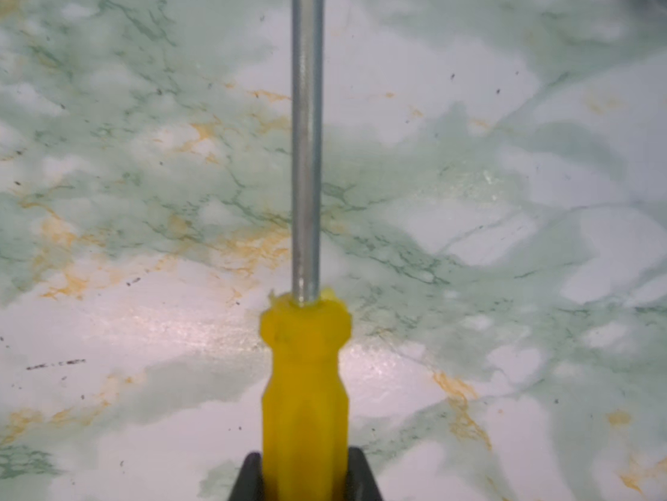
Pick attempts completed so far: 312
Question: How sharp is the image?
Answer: Slightly blurry and soft.

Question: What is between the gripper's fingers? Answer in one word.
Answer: Screwdriver

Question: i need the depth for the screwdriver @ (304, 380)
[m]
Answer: 0.075 metres

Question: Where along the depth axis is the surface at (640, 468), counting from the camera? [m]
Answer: 0.197 metres

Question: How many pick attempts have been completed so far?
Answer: 312 pick attempts have been completed so far.

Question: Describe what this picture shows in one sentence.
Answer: A screwdriver with a yellow handle and a metal shaft is seen between dark gripper tips above a green and white marbled surface with orange veins.

